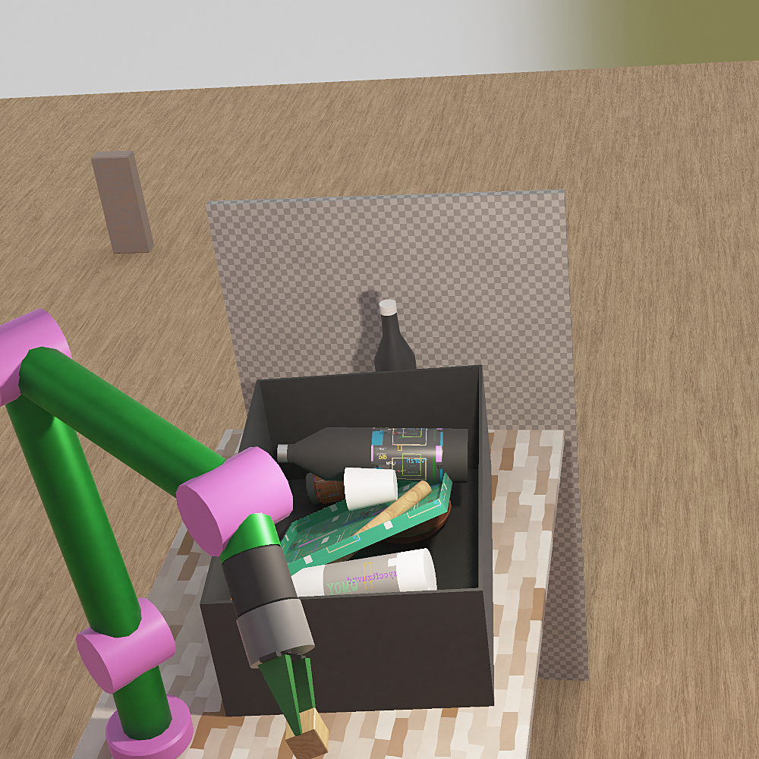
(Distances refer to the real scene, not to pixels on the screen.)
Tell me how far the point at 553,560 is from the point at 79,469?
55.67 inches

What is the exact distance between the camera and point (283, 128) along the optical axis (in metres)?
6.329

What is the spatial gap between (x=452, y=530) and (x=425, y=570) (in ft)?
1.375

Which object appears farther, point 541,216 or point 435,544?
point 541,216

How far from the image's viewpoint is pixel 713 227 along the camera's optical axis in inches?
197.50

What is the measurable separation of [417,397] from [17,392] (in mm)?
876

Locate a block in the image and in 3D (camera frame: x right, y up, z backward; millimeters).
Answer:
(309, 737), at (-78, -400, -1572)

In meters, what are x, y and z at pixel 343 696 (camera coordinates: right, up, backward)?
(-0.053, -0.465, -2.064)

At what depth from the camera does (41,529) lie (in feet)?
12.874

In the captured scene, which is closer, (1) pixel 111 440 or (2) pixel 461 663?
(1) pixel 111 440

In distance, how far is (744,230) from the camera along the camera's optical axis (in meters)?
4.969

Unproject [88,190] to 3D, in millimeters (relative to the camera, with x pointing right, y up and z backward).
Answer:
(-1237, 805, -5980)

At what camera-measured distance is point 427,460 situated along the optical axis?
2.260m

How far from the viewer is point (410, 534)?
2.412 metres

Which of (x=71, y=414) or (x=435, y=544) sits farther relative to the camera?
(x=435, y=544)

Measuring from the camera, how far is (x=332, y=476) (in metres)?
2.286

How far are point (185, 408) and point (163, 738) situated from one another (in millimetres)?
2408

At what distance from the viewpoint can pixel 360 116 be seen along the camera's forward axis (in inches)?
249.91

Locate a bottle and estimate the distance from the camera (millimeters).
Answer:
(382, 452), 2265 millimeters
